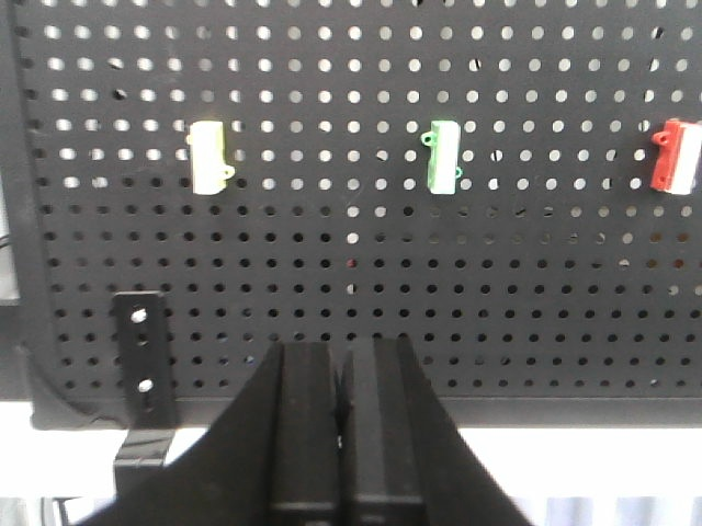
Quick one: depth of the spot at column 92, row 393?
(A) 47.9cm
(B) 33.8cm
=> B
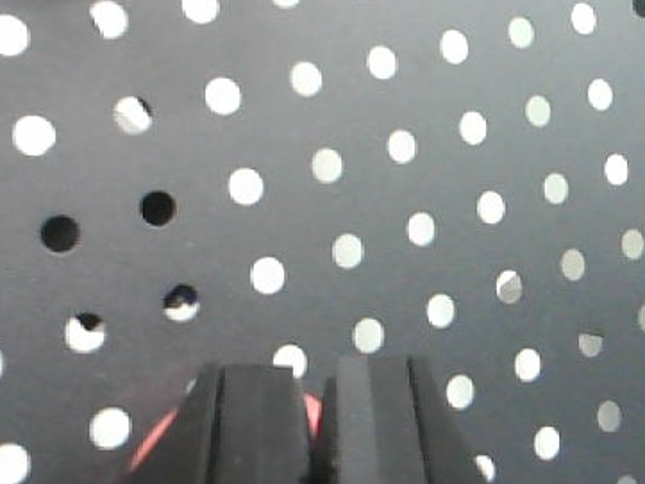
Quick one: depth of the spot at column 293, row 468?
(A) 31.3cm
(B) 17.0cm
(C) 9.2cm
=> C
